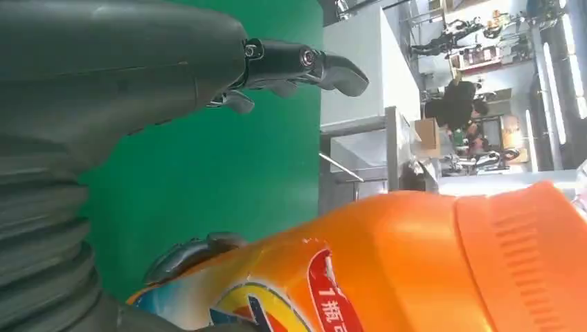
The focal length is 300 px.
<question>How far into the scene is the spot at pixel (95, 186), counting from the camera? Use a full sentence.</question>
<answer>The spot at pixel (95, 186) has a depth from the camera of 26.7 cm.</answer>
